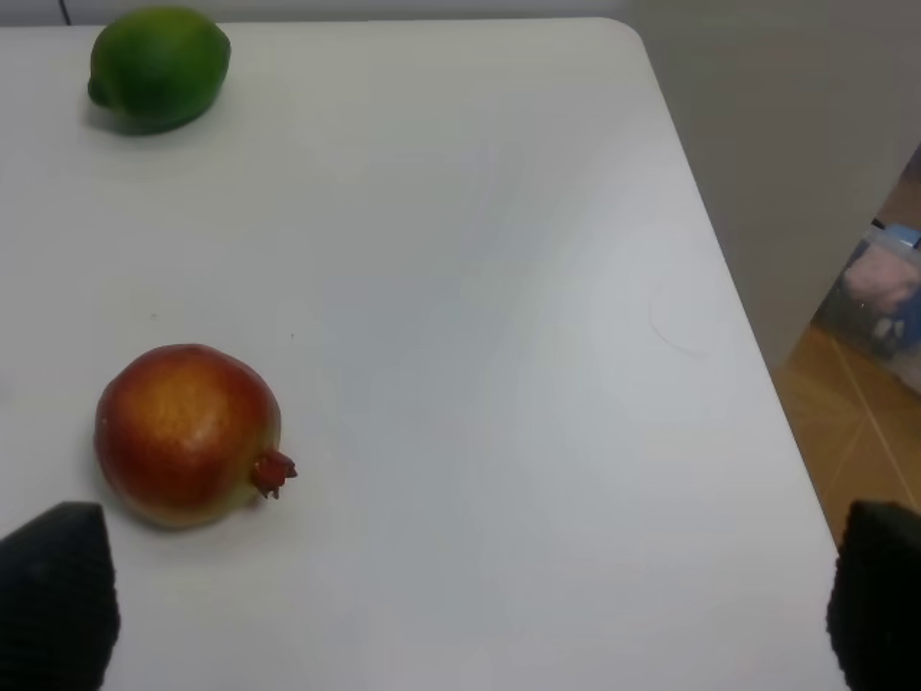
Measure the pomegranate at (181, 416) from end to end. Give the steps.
Real size ≈ 7.6 cm
Endpoints: (155, 348), (221, 519)
Size in pixels = √((221 - 155)² + (519 - 348)²) = 183 px
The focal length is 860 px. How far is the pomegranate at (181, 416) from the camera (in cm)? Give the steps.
Distance from the camera = focal length × real size / size in pixels = 860 × 7.6 / 183 = 35.7 cm
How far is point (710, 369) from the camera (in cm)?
42.5
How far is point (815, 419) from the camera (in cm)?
136.9
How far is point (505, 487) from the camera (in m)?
0.387
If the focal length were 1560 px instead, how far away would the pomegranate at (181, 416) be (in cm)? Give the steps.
Distance from the camera = focal length × real size / size in pixels = 1560 × 7.6 / 183 = 64.8 cm
